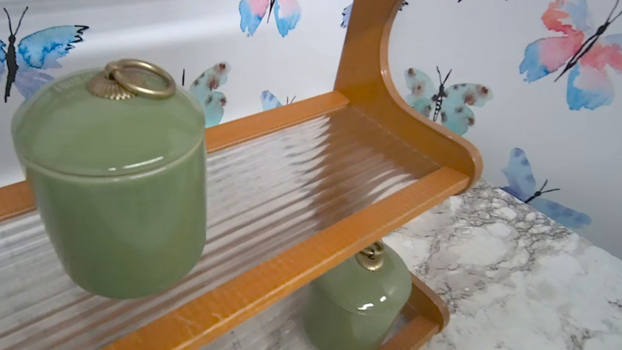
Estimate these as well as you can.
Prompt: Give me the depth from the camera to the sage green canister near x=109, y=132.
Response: ~137 mm

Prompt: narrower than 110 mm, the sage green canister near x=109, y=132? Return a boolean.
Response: true

